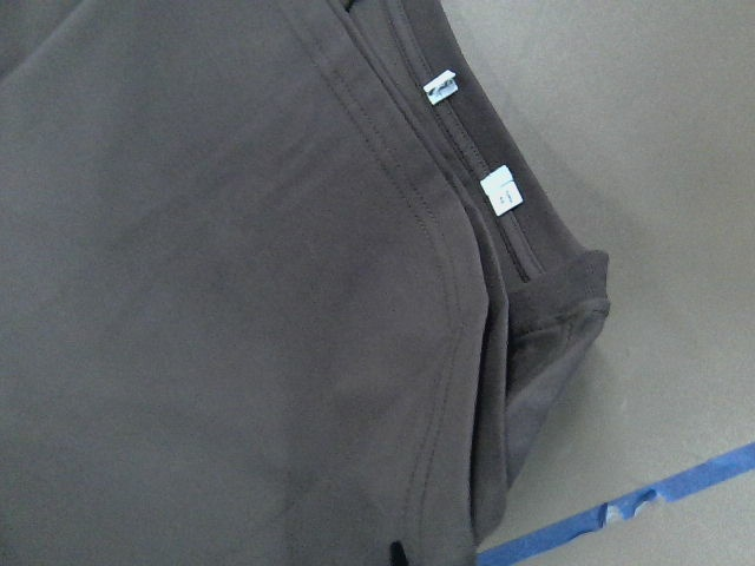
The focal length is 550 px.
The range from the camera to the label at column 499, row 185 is 23 cm.
